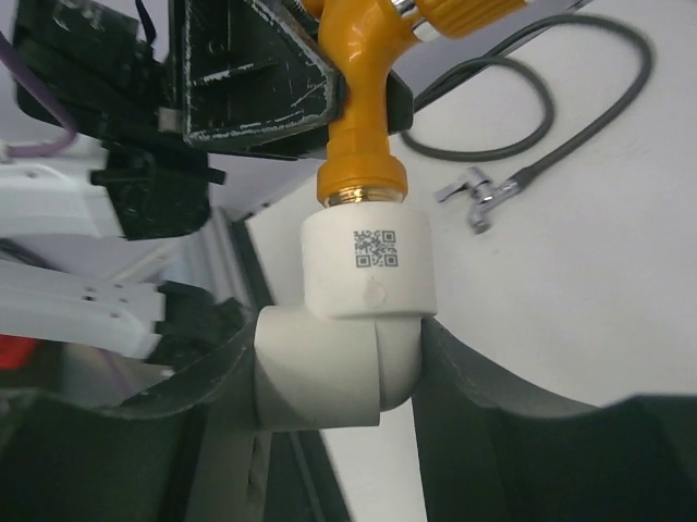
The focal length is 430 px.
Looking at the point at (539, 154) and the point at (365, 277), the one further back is the point at (539, 154).
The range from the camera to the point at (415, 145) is 61.7 centimetres.
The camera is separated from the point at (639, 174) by 46.8 centimetres.
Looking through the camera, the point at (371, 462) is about 42.0 centimetres away.
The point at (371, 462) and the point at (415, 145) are 42.7 centimetres apart.
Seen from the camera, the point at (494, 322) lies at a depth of 44.5 centimetres.
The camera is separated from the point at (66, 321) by 36.7 centimetres.
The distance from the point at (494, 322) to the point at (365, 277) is 37.3 centimetres.
